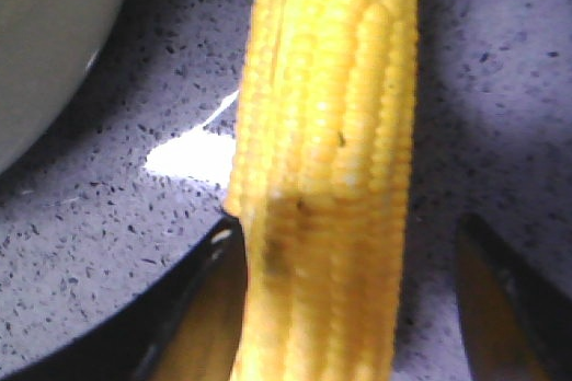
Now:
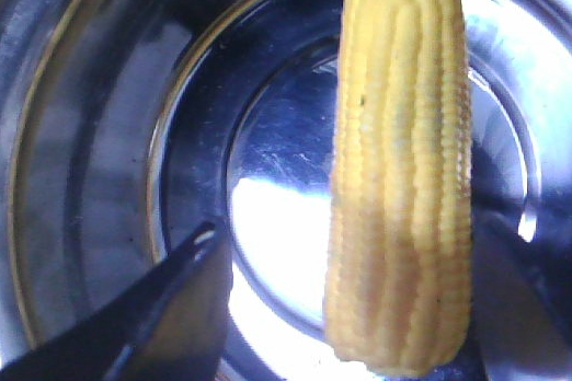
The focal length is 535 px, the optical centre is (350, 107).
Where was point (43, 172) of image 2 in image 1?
out of view
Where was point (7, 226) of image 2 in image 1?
out of view
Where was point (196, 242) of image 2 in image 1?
on the gripper
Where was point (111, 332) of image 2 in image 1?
on the gripper
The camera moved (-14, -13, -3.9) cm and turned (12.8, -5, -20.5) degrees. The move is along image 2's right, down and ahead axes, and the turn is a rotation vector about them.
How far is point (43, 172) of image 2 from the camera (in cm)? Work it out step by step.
Same point in image 1: out of view, so can't triangulate
Depth ≈ 17.6 cm
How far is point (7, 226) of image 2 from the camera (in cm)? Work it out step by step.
Same point in image 1: out of view, so can't triangulate
Depth ≈ 16.3 cm
